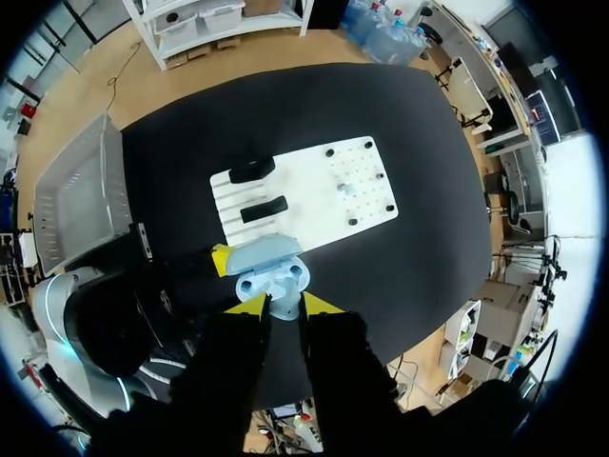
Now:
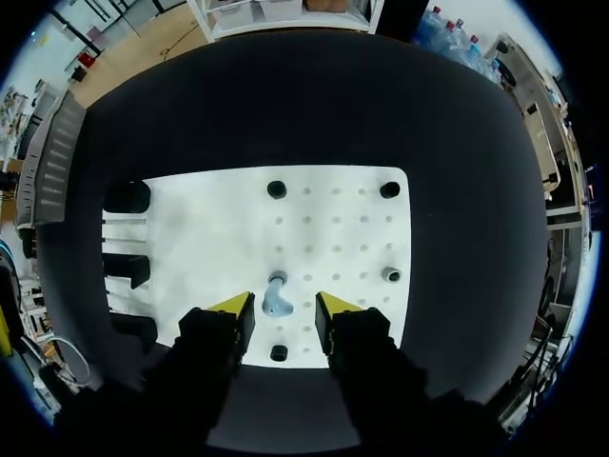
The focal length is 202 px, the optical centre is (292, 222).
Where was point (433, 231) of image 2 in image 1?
[390, 158]
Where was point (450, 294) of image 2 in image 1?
[409, 184]
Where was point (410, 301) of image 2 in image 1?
[392, 188]
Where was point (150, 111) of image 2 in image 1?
[226, 124]
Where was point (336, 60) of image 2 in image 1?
[327, 87]
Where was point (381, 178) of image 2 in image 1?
[363, 141]
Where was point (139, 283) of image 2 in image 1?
[283, 209]
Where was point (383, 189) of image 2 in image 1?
[365, 145]
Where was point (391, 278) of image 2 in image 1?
[380, 177]
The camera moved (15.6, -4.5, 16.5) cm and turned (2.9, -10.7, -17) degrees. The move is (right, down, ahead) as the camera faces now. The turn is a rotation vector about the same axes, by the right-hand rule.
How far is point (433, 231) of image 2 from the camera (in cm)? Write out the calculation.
Match in image 1: (390, 158)
Lens distortion: too large to triangulate
Depth by eye ≈ 13.6 cm
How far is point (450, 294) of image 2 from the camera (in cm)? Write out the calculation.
Match in image 1: (409, 184)
Lens distortion: too large to triangulate
Depth by eye ≈ 13.1 cm
